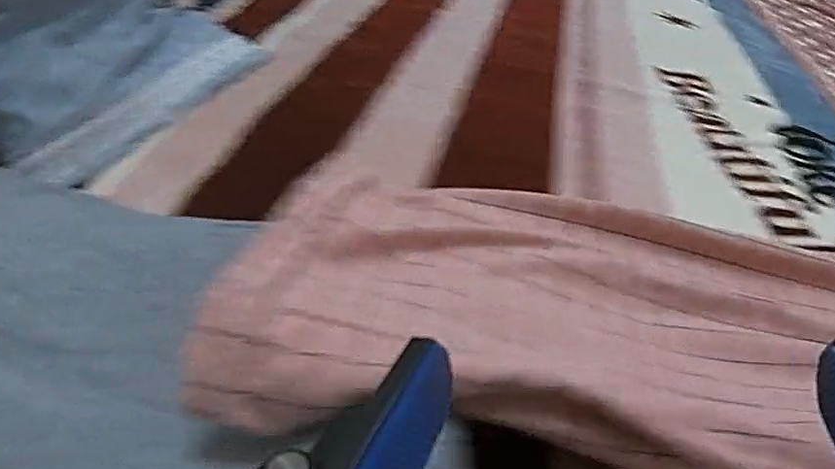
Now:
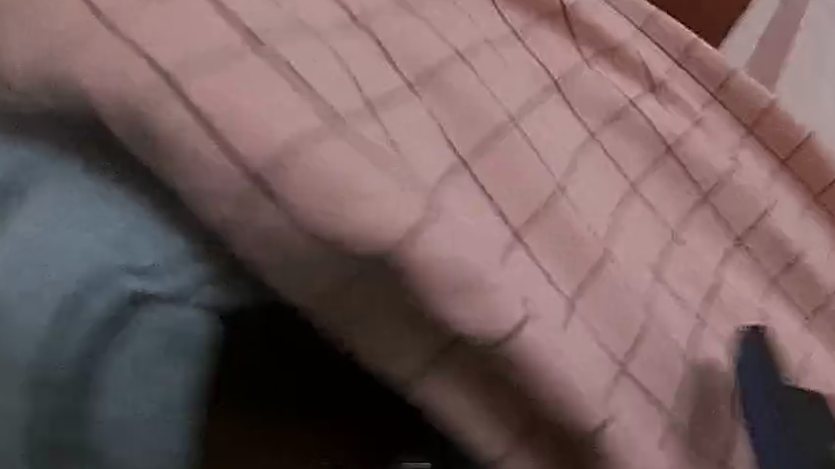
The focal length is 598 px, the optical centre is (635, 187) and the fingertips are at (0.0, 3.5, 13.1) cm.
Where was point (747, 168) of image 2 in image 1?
[612, 252]
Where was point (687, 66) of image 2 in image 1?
[546, 213]
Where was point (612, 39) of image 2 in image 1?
[511, 232]
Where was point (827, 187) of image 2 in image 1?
[666, 236]
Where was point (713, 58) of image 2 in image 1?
[551, 202]
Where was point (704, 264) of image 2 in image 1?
[617, 314]
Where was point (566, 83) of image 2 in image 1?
[502, 268]
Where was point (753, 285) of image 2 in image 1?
[647, 311]
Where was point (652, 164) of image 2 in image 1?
[564, 280]
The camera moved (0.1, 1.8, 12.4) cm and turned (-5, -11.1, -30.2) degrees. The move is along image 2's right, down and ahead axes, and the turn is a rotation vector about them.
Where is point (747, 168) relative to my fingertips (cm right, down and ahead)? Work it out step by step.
Match in image 1: (612, 252)
Lens distortion: small
Without the rotation = (612, 252) rotated by (5, 11.1, 30.2) degrees = (707, 212)
Shift in y = 212 - 168 = 44 px
Pixels from centre = 212 - 187 = 25 px
Depth = (focal length * move down - pixels from centre * move ahead) / shift = (598 * 1.8 - 25 * 12.4) / 44 = (1076.4 - 310) / 44 = 766.4 / 44 = 17.4 cm
Right of the camera = (x - centre x) * depth / focal length = (747 - 635) * 17.4 / 598 = 3.3 cm
Down from the camera = (y - centre y) * depth / focal length = (168 - 187) * 17.4 / 598 = -0.6 cm
Offset = (right, down, depth) - fingertips = (3.3, -0.6, 17.4) - (0.0, 3.5, 13.1) = (3.3, -4.1, 4.3) cm
Would closing now pinch that exact spot? no
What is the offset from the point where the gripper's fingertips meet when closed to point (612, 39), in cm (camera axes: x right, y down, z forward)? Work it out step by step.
Match in image 1: (511, 232)
Lens distortion: small
Without the rotation = (511, 232) rotated by (5, 11.1, 30.2) degrees = (631, 144)
Shift in y = 144 - 39 = 105 px
Pixels from centre = 144 - 187 = -43 px
Depth = (focal length * move down - pixels from centre * move ahead) / shift = (598 * 1.8 - (-43) * 12.4) / 105 = (1076.4 - (-533.2)) / 105 = 1609.6 / 105 = 15.3 cm
Right of the camera = (x - centre x) * depth / focal length = (612 - 635) * 15.3 / 598 = -0.6 cm
Down from the camera = (y - centre y) * depth / focal length = (39 - 187) * 15.3 / 598 = -3.8 cm
Offset = (right, down, depth) - fingertips = (-0.6, -3.8, 15.3) - (0.0, 3.5, 13.1) = (-0.6, -7.3, 2.2) cm
Would closing now pinch that exact spot? no
